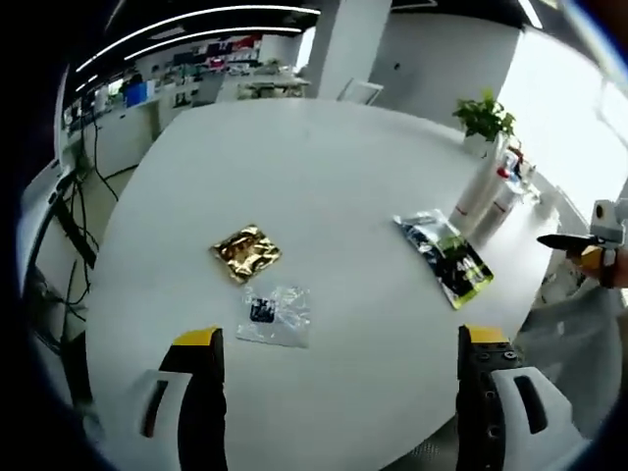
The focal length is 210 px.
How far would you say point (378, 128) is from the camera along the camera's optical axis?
0.659 meters

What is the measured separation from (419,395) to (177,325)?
23.3cm

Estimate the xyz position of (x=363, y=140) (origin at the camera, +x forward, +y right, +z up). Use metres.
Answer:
(0.516, 0.080, 0.272)

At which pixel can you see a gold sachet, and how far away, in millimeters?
(246,251), 213 millimeters

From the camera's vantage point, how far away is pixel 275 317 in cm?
17.2

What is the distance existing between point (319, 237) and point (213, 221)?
5.48 inches

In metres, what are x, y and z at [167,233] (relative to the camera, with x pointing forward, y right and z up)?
(0.204, -0.215, 0.010)

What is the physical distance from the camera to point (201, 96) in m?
1.234

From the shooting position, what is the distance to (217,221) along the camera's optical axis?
0.233 meters

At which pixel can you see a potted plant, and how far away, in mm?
[486, 123], 675 mm

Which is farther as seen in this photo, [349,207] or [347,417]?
[349,207]

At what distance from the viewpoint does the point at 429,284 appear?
9.00 inches

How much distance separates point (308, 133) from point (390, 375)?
1.725 ft

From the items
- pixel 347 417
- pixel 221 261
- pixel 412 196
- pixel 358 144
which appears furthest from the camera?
pixel 358 144

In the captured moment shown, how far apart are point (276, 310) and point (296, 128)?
50.2cm

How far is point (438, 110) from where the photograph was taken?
6.771 ft

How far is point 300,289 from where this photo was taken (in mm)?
196

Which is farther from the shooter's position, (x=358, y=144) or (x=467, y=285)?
(x=358, y=144)

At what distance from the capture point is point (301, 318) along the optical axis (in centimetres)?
17.7

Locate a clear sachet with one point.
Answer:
[277,314]
